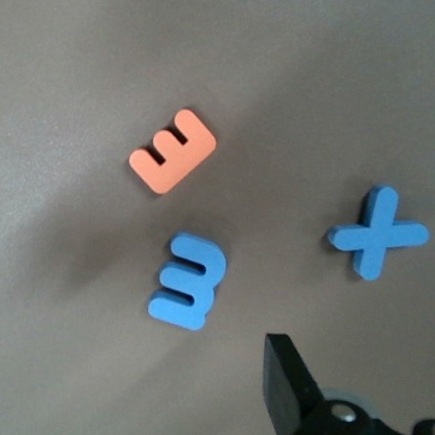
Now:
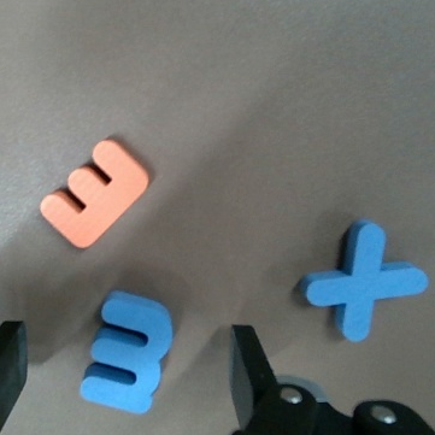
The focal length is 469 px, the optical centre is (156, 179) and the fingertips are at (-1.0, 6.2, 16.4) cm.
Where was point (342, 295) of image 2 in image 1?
[361, 243]
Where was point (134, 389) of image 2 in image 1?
[192, 310]
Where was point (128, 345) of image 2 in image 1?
[190, 274]
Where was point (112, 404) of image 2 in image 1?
[174, 321]
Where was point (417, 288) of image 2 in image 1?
[420, 240]
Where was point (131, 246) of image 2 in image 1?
[197, 195]
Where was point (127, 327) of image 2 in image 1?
[190, 259]
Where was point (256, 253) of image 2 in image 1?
[294, 207]
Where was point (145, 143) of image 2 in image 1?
[213, 113]
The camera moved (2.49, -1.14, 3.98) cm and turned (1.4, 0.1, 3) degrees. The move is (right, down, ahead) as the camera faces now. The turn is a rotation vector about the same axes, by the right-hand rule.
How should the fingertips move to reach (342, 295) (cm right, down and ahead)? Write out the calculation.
In image 1: (361, 243)
Lens distortion: small
Corrected for the turn = (361, 243) rotated by (-1.4, -0.1, -3) degrees = (364, 244)
Disparity in y = 244 - 295 = -51 px
Pixels from centre = 244 - 179 = 65 px
Depth = (focal length · move down - pixels from centre · move ahead) / disparity = (469 · (-1.14) - 65 · 3.98) / (-51) = (-534.66 - 258.7) / (-51) = -793.36 / (-51) = 15.6 cm
Right of the camera = (x - centre x) · depth / focal length = (342 - 156) · 15.6 / 469 = 6.2 cm
Down from the camera = (y - centre y) · depth / focal length = (295 - 179) · 15.6 / 469 = 3.9 cm
From the fingertips = (right, down, depth) - fingertips = (6.2, 3.9, 15.6) - (-1.0, 6.2, 16.4) = (7.2, -2.3, -0.8) cm
Between the fingers? no
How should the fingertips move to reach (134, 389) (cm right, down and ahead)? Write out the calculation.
In image 1: (192, 310)
Lens distortion: small
Corrected for the turn = (192, 310) rotated by (-1.4, -0.1, -3) degrees = (199, 320)
Disparity in y = 320 - 389 = -69 px
Pixels from centre = 320 - 179 = 141 px
Depth = (focal length · move down - pixels from centre · move ahead) / disparity = (469 · (-1.14) - 141 · 3.98) / (-69) = (-534.66 - 561.18) / (-69) = -1095.84 / (-69) = 15.9 cm
Right of the camera = (x - centre x) · depth / focal length = (134 - 156) · 15.9 / 469 = -0.7 cm
Down from the camera = (y - centre y) · depth / focal length = (389 - 179) · 15.9 / 469 = 7.1 cm
From the fingertips = (right, down, depth) - fingertips = (-0.7, 7.1, 15.9) - (-1.0, 6.2, 16.4) = (0.3, 0.9, -0.5) cm
Between the fingers? yes
